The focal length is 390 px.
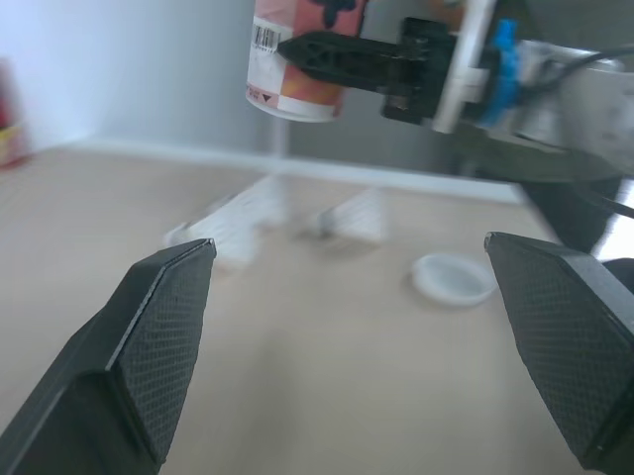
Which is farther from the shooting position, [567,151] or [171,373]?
[567,151]

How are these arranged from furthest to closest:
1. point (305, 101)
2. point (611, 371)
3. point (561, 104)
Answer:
1. point (305, 101)
2. point (561, 104)
3. point (611, 371)

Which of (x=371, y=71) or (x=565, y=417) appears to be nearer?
(x=565, y=417)

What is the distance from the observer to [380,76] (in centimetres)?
24.4

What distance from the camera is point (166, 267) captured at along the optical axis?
7.2 cm

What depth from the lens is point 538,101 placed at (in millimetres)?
236

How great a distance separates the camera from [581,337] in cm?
6.5

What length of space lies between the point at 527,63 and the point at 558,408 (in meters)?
0.227

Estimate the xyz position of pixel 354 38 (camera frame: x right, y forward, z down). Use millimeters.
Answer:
(23, 243, -126)

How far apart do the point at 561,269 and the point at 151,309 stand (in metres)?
0.073

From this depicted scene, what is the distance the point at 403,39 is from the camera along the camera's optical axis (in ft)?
0.774

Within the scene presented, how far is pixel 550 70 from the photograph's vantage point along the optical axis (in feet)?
0.755

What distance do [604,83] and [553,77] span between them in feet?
0.090

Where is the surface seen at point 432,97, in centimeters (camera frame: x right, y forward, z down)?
(7.1, 24.1, -8.7)

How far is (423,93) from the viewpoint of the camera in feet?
0.791

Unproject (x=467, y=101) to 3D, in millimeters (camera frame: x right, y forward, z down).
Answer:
(92, 240, -84)

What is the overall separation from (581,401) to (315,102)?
0.255m

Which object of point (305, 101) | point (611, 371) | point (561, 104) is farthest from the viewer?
point (305, 101)

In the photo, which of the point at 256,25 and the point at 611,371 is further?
the point at 256,25

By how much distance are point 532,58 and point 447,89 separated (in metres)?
0.054

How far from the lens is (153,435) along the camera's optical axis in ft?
0.208

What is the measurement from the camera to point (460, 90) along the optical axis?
9.25 inches

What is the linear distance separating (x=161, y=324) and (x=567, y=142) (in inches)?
10.21
